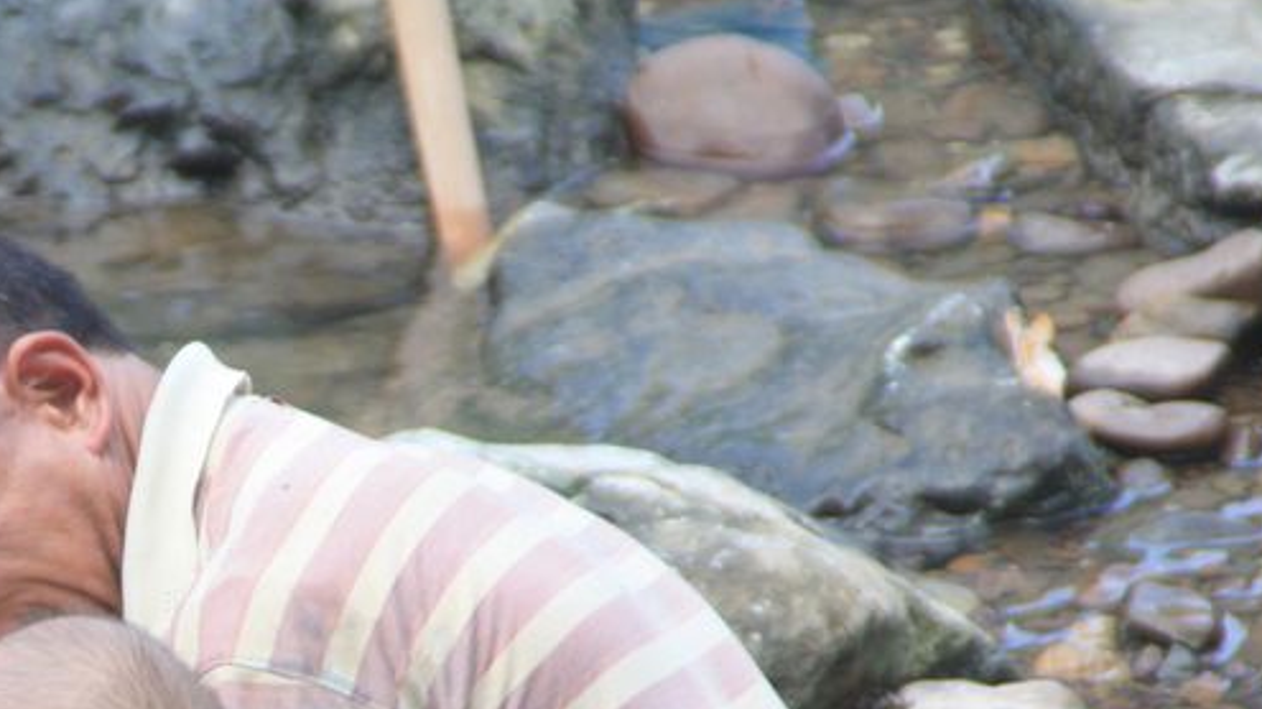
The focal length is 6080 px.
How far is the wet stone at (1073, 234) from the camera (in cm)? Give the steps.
Endpoints: (1007, 230), (1124, 243)
Physical span ~ 23.3 cm
Apparent span = sqrt((1124 - 1007)**2 + (243 - 230)**2) = 118 px
Depth = focal length * physical span / apparent span = 6080 * 23.3 / 118 = 1200.5 cm
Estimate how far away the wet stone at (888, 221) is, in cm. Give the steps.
Endpoints: (817, 224), (980, 224)
Physical span ~ 33.5 cm
Apparent span = 980 - 817 = 163 px
Depth = focal length * physical span / apparent span = 6080 * 33.5 / 163 = 1249.6 cm
